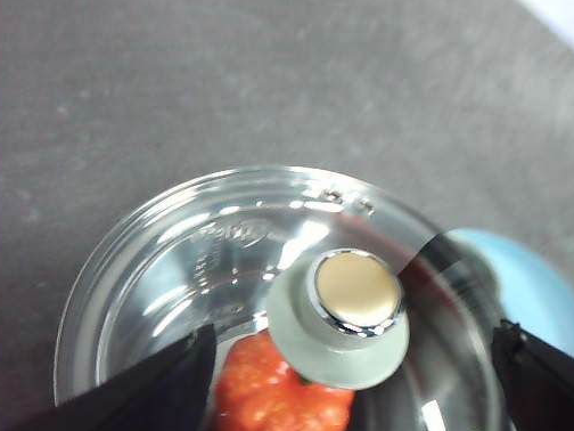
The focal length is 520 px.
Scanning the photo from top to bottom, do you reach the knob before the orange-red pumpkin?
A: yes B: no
A
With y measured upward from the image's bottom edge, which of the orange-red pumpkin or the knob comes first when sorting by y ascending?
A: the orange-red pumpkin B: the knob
A
